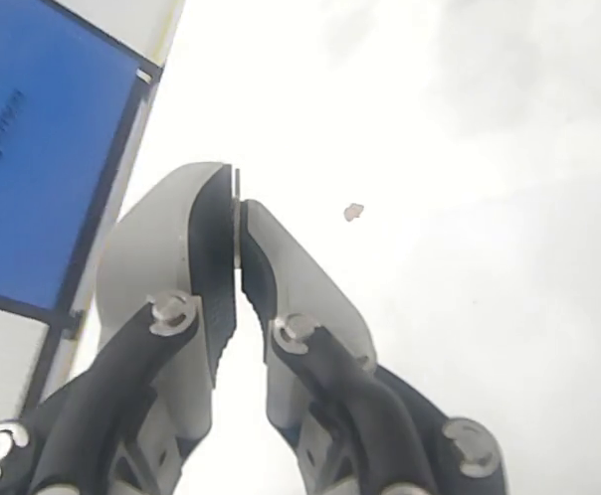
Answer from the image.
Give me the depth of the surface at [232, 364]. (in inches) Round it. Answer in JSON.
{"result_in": 12}
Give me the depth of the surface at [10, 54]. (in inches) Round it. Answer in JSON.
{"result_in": 78}
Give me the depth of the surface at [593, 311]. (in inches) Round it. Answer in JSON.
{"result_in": 7}
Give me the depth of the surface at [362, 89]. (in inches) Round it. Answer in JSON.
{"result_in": 12}
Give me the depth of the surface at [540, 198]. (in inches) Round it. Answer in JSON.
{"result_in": 8}
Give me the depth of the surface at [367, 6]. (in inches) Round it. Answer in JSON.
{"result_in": 13}
